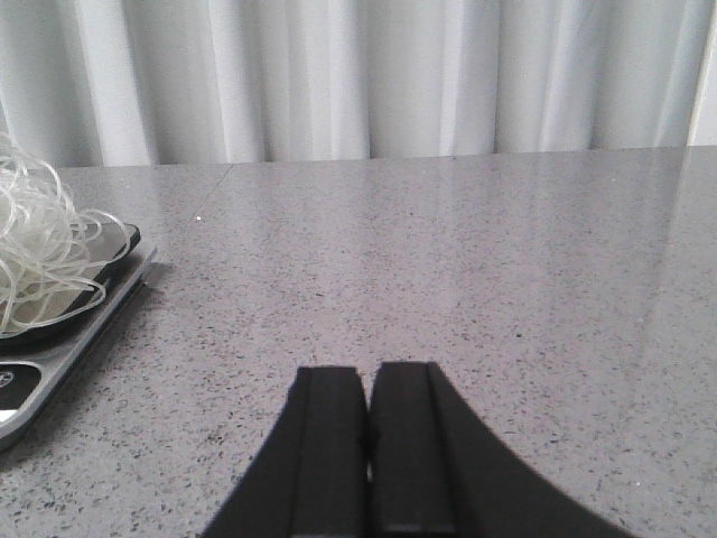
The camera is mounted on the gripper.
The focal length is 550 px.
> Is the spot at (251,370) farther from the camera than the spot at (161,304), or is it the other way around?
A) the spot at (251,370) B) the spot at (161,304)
B
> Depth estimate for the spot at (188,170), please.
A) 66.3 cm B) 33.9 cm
A
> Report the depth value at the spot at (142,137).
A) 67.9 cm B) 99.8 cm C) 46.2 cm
A
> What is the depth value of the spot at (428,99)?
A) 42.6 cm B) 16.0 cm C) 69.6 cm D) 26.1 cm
C
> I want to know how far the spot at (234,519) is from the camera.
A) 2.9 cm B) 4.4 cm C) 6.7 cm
C
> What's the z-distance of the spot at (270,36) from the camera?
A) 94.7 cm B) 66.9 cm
B
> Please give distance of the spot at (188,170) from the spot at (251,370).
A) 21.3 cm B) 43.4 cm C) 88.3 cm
B
